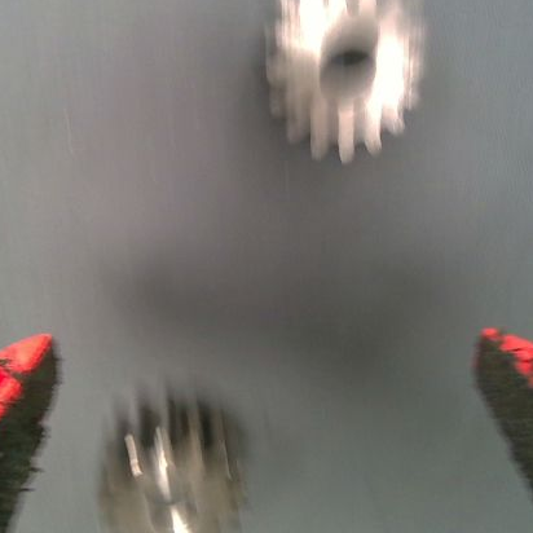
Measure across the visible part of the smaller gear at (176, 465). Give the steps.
True size ≈ 5.2 cm
Edge pixels: (104, 465), (238, 465)
Size in the image = 238 - 104 = 134 px
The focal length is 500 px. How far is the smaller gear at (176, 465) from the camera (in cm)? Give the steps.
Depth = focal length · true size / size in the image = 500 · 5.2 / 134 = 19.4 cm
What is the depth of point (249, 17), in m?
0.146
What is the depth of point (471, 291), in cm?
18.6
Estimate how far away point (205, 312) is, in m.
0.175
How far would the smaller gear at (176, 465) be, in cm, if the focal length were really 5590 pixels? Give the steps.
Depth = focal length · true size / size in the image = 5590 · 5.2 / 134 = 216.9 cm
